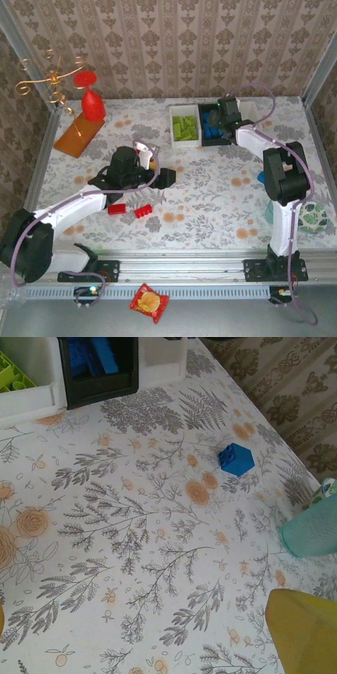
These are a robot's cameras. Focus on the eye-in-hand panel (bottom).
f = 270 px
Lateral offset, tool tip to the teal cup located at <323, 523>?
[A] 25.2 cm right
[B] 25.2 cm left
A

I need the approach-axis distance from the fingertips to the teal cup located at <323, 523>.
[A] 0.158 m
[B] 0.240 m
B

